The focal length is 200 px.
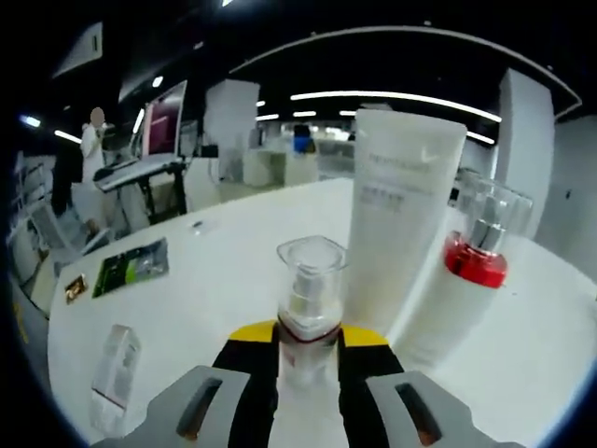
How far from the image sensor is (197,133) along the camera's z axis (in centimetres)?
326.8

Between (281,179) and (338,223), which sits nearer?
(338,223)

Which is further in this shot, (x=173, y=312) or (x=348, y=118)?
(x=348, y=118)

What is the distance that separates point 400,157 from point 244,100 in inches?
180.68

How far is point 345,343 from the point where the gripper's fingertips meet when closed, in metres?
0.04

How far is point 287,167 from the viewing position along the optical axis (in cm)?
269.7

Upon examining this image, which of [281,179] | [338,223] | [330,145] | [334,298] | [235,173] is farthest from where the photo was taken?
[235,173]

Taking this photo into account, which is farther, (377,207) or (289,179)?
(289,179)

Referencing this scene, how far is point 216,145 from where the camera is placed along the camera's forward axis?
3.46 m

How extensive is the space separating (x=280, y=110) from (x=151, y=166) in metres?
4.46

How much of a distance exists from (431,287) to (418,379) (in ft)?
0.17

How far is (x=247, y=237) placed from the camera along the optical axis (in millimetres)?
342

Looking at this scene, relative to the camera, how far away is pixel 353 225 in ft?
0.37

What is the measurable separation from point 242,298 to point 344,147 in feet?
5.50

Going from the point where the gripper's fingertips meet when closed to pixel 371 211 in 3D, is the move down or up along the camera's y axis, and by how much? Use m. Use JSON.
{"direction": "up", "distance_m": 0.066}

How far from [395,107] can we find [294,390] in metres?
4.84

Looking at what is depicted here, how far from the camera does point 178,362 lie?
11.9cm

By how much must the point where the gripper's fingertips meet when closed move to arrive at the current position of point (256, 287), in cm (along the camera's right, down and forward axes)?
(-7.8, 1.1, 10.2)

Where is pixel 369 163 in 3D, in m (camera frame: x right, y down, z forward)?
(0.030, -0.035, 0.093)

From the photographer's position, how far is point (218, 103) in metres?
3.08

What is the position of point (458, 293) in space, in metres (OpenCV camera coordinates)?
(0.071, 0.029, 0.073)

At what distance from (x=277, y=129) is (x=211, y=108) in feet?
5.20

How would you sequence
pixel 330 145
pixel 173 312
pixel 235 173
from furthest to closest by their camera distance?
pixel 235 173 → pixel 330 145 → pixel 173 312

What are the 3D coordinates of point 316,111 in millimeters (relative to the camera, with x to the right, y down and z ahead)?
(134, -2795, 3940)

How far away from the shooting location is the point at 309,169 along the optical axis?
245.5 centimetres

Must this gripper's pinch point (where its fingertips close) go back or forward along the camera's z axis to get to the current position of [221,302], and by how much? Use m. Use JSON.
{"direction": "forward", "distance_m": 0.071}

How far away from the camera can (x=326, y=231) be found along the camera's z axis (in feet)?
1.27
